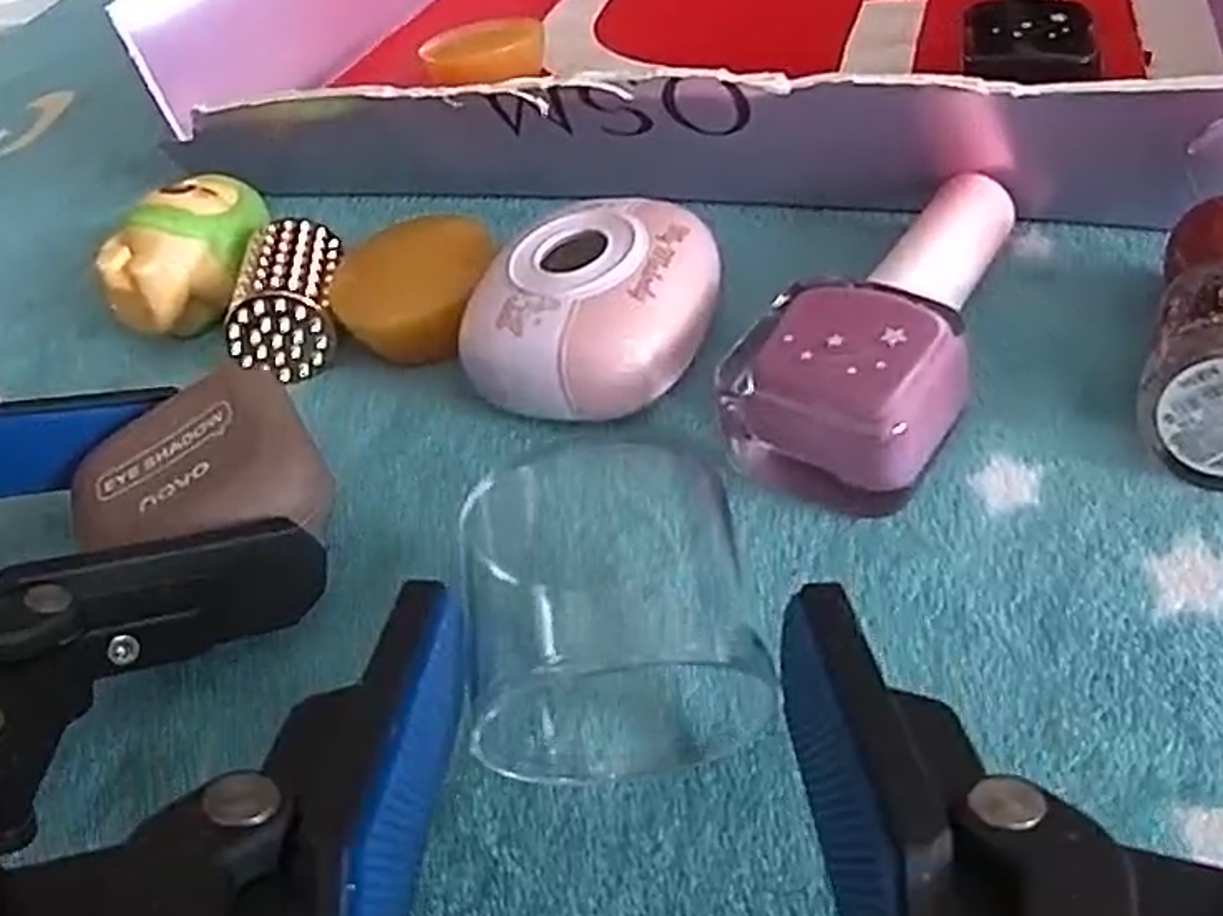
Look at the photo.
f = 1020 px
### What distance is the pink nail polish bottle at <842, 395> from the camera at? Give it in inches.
Roughly 6 in.

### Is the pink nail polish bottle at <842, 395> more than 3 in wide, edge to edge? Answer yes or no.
No

